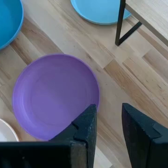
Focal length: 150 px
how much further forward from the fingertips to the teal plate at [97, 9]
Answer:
It's 0.349 m.
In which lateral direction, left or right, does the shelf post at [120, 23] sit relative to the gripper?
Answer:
My answer: right.
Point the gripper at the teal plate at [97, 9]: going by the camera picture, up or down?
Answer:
Nudge it up.
